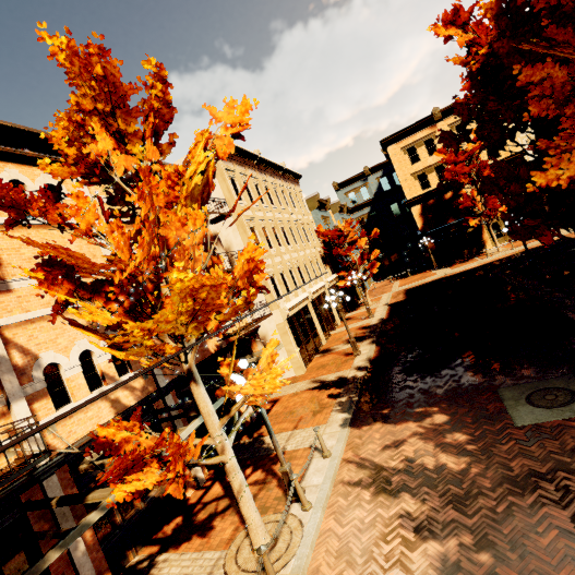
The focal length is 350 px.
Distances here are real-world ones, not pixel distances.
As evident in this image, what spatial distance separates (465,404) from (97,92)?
11.8 m

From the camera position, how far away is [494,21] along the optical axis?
31.5 ft

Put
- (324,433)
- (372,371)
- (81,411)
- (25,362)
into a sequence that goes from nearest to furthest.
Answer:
(25,362) → (81,411) → (324,433) → (372,371)

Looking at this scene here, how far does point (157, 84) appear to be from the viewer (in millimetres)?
6411

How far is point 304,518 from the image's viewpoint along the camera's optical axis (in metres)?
7.96

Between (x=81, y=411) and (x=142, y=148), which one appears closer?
(x=142, y=148)

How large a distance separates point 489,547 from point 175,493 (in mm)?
5320

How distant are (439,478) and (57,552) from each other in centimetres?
721

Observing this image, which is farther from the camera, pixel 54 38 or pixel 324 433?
pixel 324 433

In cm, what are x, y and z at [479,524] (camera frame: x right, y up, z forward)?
(340, -419, 639)

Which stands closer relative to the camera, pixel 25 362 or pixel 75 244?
pixel 25 362

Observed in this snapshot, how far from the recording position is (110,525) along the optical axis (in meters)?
8.77

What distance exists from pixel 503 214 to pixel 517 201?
6.24 feet

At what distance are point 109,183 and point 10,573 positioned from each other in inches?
315

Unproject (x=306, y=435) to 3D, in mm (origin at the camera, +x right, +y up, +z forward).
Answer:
(608, -4964, 11830)

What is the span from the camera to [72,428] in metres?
8.44

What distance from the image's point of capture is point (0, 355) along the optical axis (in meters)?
7.44

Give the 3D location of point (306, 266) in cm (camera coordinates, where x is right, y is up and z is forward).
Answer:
(136, 158, 2622)

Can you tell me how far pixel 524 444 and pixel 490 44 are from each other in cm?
1035

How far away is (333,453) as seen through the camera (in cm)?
1012

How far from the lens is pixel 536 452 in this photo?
24.7ft

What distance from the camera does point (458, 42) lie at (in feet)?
33.3

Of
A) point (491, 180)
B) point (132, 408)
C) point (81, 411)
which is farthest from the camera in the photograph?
point (491, 180)
